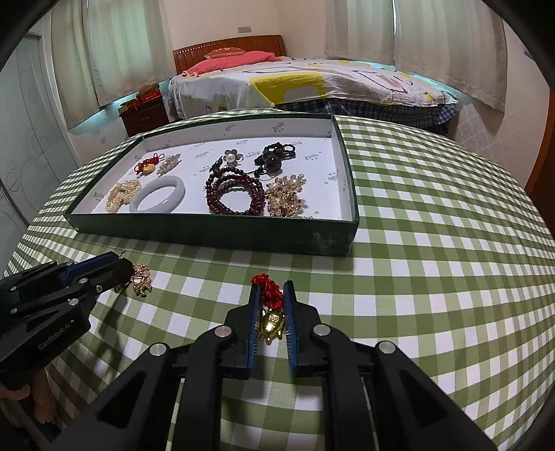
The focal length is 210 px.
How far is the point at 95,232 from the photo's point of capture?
18.7 cm

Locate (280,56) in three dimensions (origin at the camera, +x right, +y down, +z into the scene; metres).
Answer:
(0.129, -2.302, 1.958)

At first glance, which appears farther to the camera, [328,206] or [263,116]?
[263,116]

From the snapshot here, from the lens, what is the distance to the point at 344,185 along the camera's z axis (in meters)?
0.165

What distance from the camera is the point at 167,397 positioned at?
0.051 metres

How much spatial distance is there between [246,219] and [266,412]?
11.1 centimetres

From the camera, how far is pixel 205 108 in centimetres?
77.8

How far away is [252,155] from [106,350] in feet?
0.840

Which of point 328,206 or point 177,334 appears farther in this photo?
point 328,206

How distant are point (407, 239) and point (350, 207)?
0.061 m

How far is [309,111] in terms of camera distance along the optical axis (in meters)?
0.512

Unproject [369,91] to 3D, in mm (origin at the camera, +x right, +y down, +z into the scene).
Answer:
(342, -506, 543)

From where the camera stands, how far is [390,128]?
28.9 centimetres

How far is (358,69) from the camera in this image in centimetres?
77.9

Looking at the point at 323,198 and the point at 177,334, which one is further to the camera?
the point at 323,198

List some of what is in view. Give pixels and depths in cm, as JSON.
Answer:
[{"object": "red-knot gold charm", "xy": [272, 317], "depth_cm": 11.7}]

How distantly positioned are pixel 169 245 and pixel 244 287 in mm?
80

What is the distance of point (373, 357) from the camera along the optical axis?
0.065m
